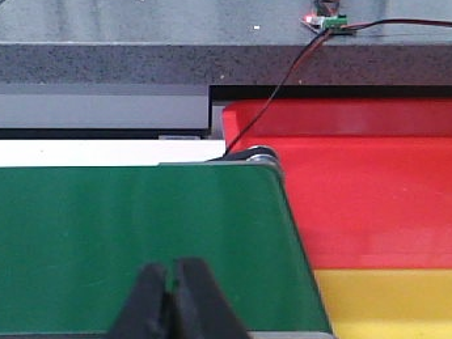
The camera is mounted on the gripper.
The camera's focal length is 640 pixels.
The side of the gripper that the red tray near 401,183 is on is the right.
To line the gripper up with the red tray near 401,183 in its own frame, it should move 18.1 cm right and 14.8 cm down.
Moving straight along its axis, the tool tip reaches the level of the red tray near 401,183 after 37.6 cm.
